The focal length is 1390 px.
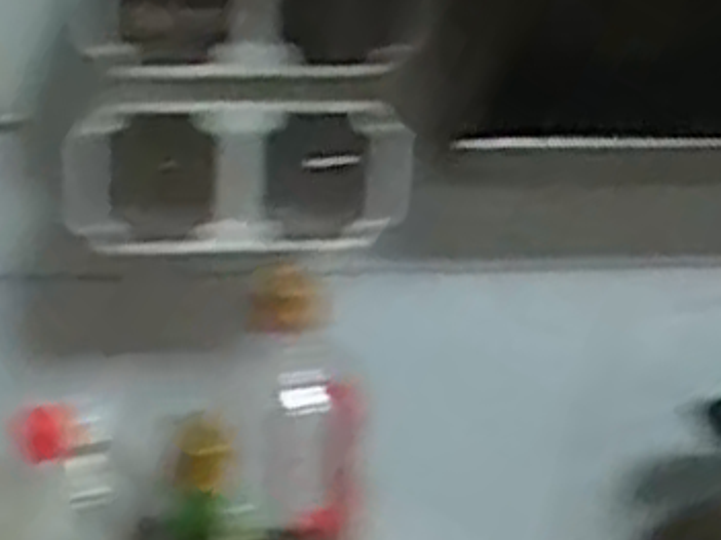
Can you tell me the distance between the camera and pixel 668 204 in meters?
0.877

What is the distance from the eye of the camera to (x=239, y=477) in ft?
2.527

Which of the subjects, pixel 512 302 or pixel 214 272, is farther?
pixel 512 302

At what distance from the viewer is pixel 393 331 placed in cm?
87.7

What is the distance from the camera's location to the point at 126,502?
73.1cm

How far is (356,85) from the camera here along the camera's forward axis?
0.715 m

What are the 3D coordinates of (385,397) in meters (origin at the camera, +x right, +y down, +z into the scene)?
(0.016, 0.084, 0.924)

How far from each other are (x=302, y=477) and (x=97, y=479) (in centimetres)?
11.0

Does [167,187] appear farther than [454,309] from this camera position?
No

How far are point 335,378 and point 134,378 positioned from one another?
0.462 feet

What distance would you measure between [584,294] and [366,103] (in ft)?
1.003

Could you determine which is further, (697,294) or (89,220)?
(697,294)

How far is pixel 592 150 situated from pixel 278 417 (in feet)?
0.740

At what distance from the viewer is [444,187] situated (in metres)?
0.812

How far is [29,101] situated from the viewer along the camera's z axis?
2.386ft

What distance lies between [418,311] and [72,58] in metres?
0.289

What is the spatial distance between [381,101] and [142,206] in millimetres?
134

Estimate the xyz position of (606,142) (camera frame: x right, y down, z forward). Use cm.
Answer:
(13.1, -6.8, 77.4)

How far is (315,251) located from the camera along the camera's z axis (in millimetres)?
761

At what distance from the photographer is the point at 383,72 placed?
70.7 centimetres

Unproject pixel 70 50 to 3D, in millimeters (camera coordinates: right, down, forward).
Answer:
(-143, -110, 683)
